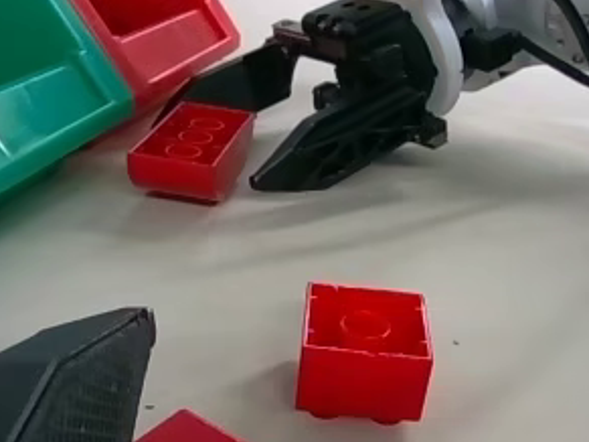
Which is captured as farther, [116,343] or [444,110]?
[444,110]

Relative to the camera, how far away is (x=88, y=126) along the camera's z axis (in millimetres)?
292

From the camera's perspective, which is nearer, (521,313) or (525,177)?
(521,313)

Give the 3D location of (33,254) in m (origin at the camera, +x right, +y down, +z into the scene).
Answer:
(-0.083, 0.011, 0.263)

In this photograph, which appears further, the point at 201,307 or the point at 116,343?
the point at 201,307

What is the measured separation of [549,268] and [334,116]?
4.11 inches

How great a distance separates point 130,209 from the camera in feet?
0.97

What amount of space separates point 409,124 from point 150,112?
12.1 centimetres

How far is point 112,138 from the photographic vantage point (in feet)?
1.16

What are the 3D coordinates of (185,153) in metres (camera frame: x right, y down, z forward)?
(-0.040, -0.025, 0.308)

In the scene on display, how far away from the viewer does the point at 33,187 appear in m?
0.31

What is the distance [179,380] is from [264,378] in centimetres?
2.2

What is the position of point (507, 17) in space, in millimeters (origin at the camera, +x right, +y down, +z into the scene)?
(96, -92, 360)

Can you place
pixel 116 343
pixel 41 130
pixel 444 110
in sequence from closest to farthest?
1. pixel 116 343
2. pixel 41 130
3. pixel 444 110

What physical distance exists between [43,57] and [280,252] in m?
0.12

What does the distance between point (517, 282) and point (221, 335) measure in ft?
0.35

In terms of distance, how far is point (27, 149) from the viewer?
262 millimetres

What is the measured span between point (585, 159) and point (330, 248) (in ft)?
0.57

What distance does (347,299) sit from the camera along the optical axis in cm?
21.3

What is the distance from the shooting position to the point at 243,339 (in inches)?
8.96

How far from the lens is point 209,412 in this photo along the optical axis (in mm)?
199

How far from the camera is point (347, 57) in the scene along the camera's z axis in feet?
1.07

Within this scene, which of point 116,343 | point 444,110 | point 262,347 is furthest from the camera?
point 444,110
